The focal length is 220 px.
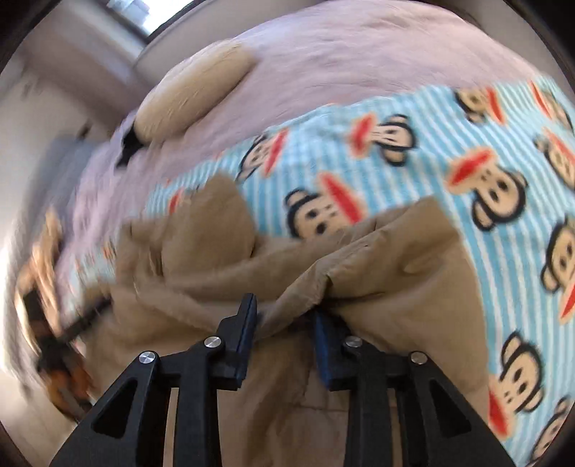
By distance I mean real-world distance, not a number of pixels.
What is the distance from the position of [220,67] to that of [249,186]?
340 mm

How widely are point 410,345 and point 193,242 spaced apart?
168mm

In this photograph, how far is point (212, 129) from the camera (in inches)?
14.24

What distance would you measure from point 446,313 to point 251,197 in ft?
0.72

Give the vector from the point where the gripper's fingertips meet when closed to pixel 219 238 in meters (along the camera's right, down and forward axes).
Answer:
(-0.050, -0.042, 0.039)

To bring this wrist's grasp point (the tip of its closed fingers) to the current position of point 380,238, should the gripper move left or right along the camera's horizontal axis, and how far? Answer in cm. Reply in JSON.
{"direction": "right", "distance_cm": 4.6}

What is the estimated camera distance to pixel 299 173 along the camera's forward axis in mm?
222

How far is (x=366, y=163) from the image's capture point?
0.616ft

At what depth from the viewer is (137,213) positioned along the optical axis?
41.8 cm

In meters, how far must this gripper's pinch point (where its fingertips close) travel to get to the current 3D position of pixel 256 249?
0.06

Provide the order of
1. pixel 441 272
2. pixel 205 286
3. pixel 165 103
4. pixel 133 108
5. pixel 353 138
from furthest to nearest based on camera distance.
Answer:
pixel 133 108, pixel 165 103, pixel 353 138, pixel 205 286, pixel 441 272

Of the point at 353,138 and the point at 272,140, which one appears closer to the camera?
the point at 353,138

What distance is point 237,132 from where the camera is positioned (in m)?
0.31

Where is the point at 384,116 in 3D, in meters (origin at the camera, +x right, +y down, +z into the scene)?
(0.113, -0.142, 0.193)

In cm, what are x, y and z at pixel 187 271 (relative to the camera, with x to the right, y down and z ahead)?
(-7.9, 2.2, 17.5)

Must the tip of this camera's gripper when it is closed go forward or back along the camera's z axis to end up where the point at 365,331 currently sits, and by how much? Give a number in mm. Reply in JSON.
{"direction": "back", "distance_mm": 26}

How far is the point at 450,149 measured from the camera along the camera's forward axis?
0.15m

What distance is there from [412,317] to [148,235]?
0.28m

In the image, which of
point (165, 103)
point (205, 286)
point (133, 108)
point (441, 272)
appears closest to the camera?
point (441, 272)

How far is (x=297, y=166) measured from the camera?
0.23 m

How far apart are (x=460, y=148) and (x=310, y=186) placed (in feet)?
0.52

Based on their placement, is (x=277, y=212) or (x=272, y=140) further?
(x=272, y=140)

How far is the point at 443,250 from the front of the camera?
0.10 meters

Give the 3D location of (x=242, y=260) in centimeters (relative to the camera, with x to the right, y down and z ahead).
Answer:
(-3.1, 1.2, 17.2)

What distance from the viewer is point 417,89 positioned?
0.18 metres

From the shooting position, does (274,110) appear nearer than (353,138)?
No

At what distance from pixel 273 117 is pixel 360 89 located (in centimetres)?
13.0
